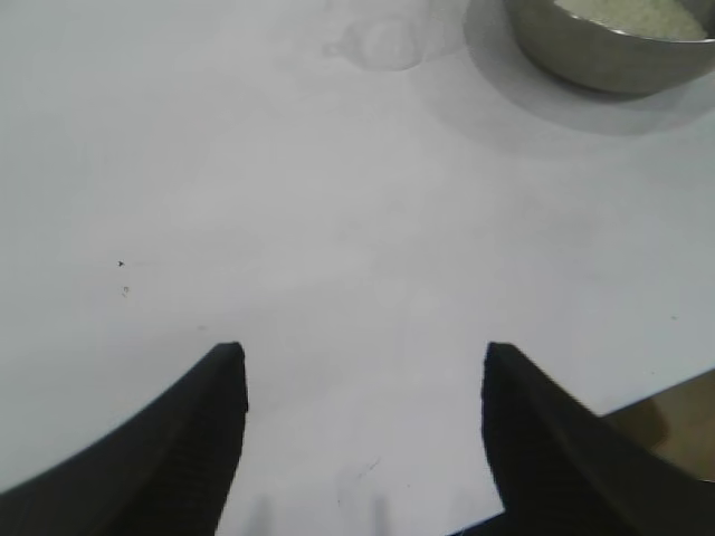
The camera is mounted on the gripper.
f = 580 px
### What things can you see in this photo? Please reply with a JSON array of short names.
["white tabletop", "metal bowl with pale grainy contents", "clear transparent object", "two dark gripper fingers", "brown surface beyond the table edge"]

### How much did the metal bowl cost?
The photo can't tell me what the bowl cost.

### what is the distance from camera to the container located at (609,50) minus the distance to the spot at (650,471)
approx. 285 millimeters

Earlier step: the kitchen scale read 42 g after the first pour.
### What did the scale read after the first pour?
The scale read 42 g after the first pour.

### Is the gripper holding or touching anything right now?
No, nothing

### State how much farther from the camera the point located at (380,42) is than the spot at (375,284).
approx. 101 millimeters

